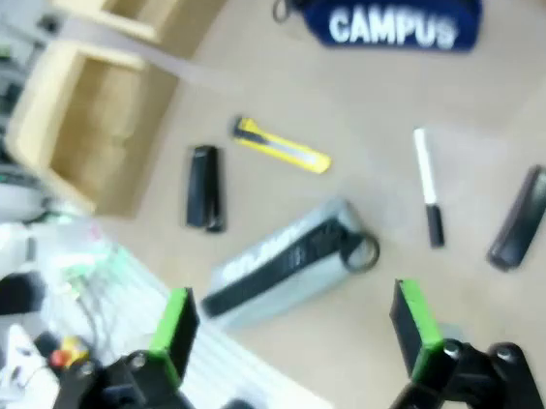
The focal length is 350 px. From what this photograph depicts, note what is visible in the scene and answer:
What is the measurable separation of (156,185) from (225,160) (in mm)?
131

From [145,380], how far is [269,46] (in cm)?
46.6

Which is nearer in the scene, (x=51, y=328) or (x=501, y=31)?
(x=501, y=31)

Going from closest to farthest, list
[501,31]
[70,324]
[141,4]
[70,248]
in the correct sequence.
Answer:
[501,31] < [141,4] < [70,248] < [70,324]

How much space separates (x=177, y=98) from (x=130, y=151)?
11.3cm

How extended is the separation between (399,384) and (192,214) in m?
0.334

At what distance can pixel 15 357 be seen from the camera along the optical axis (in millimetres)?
806

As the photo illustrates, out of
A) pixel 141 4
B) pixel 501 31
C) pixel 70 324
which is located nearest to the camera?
pixel 501 31

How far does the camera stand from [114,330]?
2.502 feet

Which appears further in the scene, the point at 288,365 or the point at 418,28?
the point at 288,365

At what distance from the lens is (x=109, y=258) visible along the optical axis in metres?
0.771

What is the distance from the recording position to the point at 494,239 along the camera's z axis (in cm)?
33.4

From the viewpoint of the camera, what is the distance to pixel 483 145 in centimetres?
34.5

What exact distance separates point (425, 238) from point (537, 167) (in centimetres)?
15.0

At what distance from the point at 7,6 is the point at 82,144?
313.0cm

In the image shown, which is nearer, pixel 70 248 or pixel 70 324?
pixel 70 248

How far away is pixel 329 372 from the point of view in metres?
0.401

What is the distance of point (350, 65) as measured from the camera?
1.364ft

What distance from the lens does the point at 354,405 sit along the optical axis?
0.383 meters

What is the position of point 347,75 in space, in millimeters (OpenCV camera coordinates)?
(93, -162, 417)

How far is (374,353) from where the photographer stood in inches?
14.97

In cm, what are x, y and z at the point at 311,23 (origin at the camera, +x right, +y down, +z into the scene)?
(4.6, -21.8, 38.5)

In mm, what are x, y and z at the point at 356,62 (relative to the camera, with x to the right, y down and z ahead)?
(106, -180, 412)
